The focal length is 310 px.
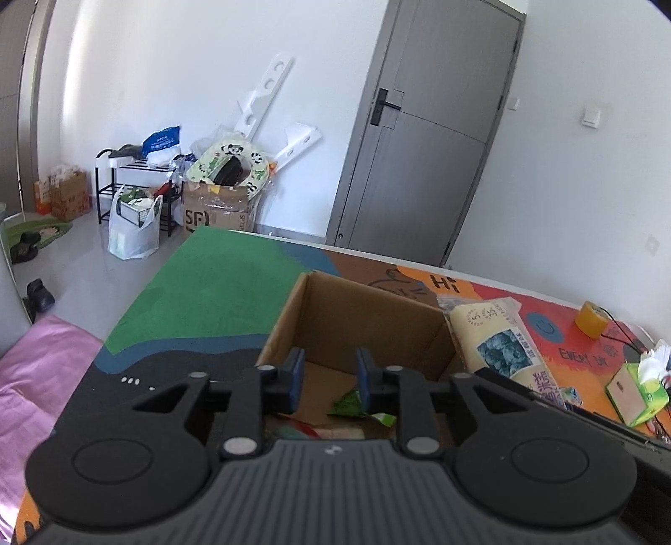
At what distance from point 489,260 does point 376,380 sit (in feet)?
5.629

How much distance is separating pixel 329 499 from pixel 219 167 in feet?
5.396

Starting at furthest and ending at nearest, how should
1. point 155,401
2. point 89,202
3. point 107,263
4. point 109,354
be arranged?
point 89,202, point 107,263, point 109,354, point 155,401

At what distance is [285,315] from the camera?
0.197 metres

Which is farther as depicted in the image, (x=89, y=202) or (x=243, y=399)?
(x=89, y=202)

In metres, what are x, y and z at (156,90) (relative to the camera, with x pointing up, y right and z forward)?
(1.192, -1.098, 1.457)

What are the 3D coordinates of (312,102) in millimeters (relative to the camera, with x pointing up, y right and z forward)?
(1011, -110, 1567)

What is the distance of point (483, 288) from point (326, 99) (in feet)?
4.879

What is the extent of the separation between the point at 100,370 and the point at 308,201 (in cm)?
176.4

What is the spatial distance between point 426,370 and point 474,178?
190.1cm

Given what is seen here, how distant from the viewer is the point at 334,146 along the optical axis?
170.6 centimetres

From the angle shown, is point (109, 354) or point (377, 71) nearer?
point (109, 354)

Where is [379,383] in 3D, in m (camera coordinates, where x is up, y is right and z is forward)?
(-0.036, 0.017, 0.104)

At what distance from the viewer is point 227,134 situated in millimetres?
1366

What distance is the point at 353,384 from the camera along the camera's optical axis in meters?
0.278

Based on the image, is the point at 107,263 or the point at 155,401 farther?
the point at 107,263

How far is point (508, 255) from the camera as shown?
1.412m

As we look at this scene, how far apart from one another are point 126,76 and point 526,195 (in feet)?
8.188

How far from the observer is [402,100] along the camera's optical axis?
1561 mm

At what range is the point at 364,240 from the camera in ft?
6.710

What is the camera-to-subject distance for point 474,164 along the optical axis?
176.2 centimetres

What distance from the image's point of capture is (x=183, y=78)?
56.63 inches

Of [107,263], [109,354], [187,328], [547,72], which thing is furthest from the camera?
[107,263]
